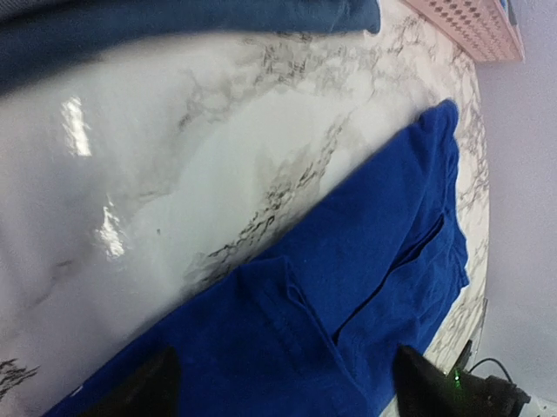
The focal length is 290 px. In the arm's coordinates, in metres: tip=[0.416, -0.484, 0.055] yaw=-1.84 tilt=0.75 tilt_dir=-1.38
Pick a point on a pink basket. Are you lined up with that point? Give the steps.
Pink basket: at (479, 25)
Where the gripper would land if lowered vertically: (244, 336)
Gap right in the image: about 0.268 m
Gap up in the image: about 0.234 m
Image right, in the arm's axes = (cos(yaw), sin(yaw)) = (cos(-1.84), sin(-1.84)) = (-0.266, -0.964)
Image up, in the arm's axes = (-sin(yaw), cos(yaw)) = (0.964, -0.266)
Move = gap right * image right + gap up * image up = 0.268 * (-0.266, -0.964) + 0.234 * (0.964, -0.266) = (0.154, -0.321) m
Goal = tip + move = (0.416, -0.484) + (0.154, -0.321) = (0.570, -0.805) m
Length of the move = sqrt(0.154^2 + (-0.321)^2) = 0.356 m
Lined up (within 0.02 m)? 0.356 >= 0.02, so no
